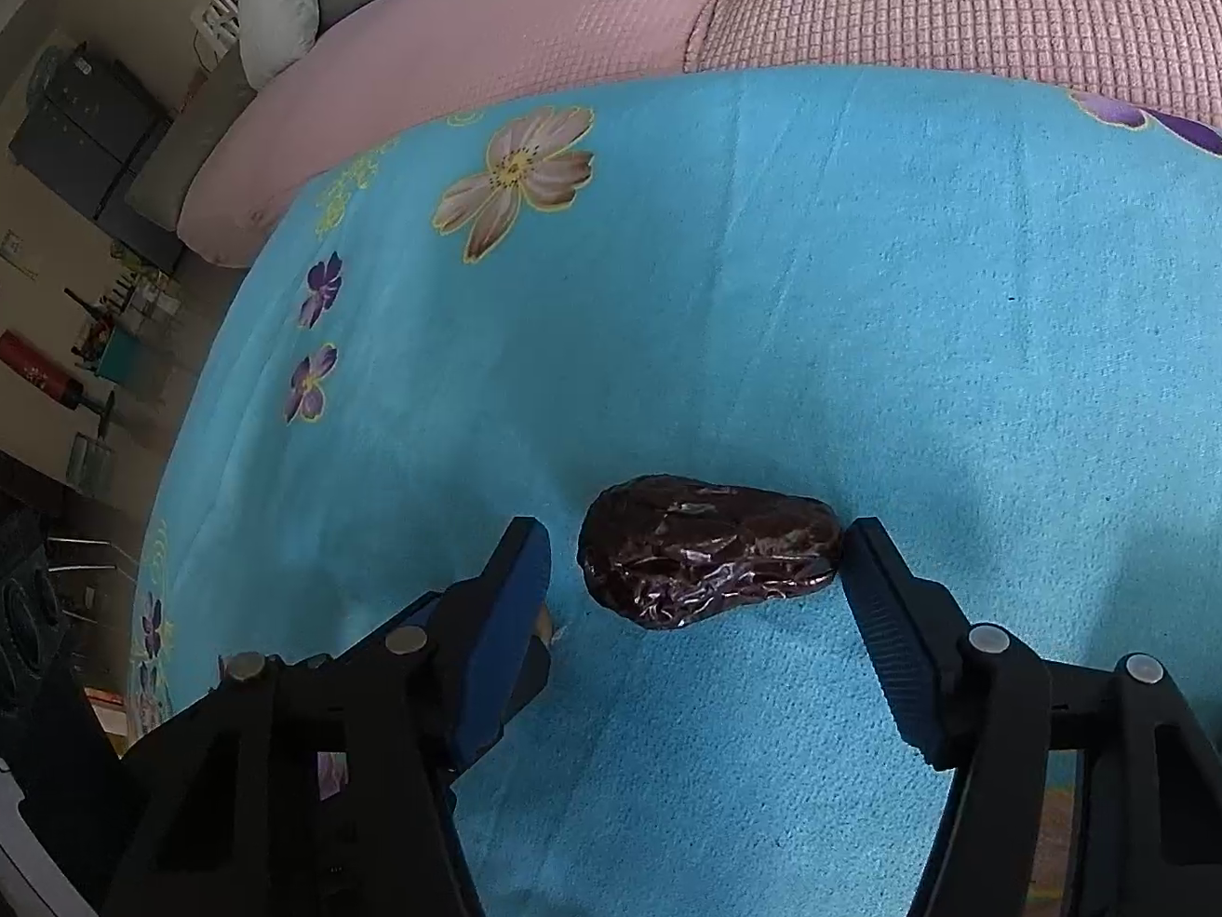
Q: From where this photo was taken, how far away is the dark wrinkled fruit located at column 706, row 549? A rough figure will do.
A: 10 centimeters
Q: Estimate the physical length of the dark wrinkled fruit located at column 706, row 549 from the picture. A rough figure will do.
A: 5 centimeters
